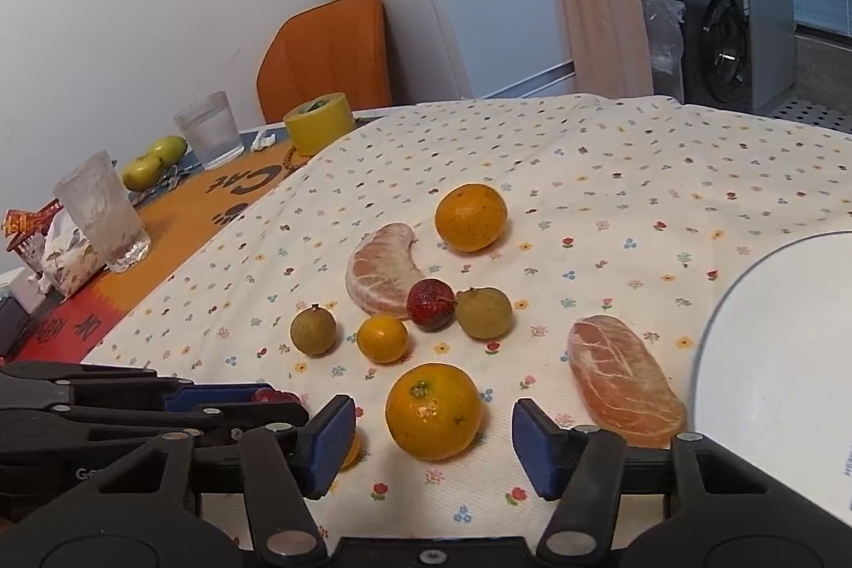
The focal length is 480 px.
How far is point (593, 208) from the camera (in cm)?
29.1
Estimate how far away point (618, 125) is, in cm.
37.3
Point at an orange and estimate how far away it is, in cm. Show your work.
Position in the image: (434, 411)
Opposite edges: (412, 369), (456, 456)
Size in the image = sqrt((456 - 412)^2 + (456 - 369)^2) = 97 px
Physical size: about 3.9 cm
Distance from the camera = focal length * physical size / size in the image = 480 * 3.9 / 97 = 19.3 cm
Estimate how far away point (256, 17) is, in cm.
110.6
